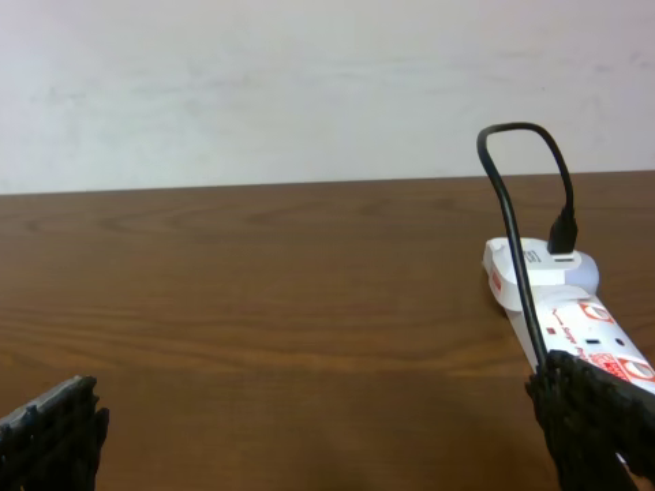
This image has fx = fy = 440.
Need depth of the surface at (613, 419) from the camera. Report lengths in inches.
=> 3.0 inches
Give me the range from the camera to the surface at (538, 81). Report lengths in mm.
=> 546 millimetres
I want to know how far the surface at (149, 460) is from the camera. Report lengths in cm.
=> 26.5 centimetres
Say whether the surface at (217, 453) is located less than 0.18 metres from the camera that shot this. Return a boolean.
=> False
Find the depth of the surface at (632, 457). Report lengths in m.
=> 0.065 metres
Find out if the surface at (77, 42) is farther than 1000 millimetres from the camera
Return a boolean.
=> False
